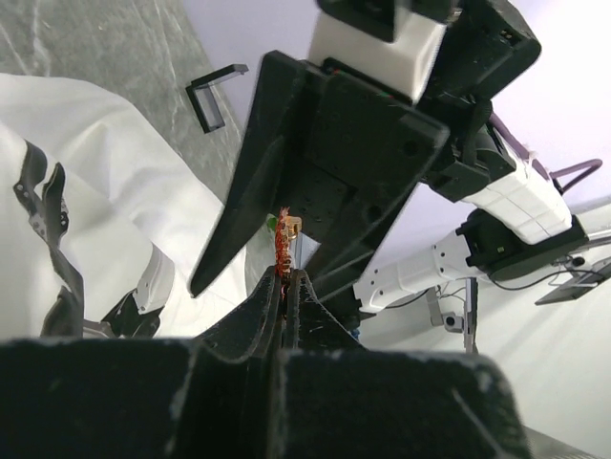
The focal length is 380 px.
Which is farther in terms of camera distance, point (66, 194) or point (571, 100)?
point (571, 100)

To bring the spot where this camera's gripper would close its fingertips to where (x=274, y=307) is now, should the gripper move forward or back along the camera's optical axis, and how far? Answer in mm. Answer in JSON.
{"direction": "back", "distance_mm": 48}

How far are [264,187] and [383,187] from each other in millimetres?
65

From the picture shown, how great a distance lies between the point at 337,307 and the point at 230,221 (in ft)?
1.53

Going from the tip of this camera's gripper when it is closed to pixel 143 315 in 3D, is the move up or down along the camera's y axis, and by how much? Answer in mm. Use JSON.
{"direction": "down", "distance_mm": 53}

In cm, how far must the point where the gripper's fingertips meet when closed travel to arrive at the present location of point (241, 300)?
37.0

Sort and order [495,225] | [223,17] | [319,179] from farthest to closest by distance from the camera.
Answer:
[223,17] → [495,225] → [319,179]

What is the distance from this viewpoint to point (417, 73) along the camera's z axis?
0.555ft

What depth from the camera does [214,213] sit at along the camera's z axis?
1.579ft

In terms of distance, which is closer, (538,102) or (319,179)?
(319,179)

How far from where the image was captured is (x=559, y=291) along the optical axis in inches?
33.91

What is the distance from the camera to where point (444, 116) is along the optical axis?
254 millimetres

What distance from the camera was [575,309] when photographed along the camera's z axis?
3.966 feet

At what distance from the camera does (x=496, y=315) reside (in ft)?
4.10

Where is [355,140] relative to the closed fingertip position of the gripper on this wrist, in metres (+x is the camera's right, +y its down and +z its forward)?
(0.031, -0.063, 0.036)

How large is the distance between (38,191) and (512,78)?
0.925 feet

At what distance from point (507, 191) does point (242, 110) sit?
1.746ft

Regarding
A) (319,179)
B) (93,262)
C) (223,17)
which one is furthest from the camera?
(223,17)

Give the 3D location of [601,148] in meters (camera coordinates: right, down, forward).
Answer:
(0.611, -0.171, 0.759)

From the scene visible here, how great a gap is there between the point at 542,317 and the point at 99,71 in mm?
1405

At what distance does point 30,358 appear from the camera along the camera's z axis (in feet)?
0.11

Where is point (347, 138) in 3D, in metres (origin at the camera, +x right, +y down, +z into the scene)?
(0.021, -0.047, 0.187)

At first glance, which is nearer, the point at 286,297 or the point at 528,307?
the point at 286,297

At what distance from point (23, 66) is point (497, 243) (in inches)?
20.41

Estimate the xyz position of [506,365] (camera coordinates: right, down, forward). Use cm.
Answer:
(76.5, 50.5, 139.9)

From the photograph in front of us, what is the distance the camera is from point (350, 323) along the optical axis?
621 mm

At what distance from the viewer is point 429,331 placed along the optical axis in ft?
4.39
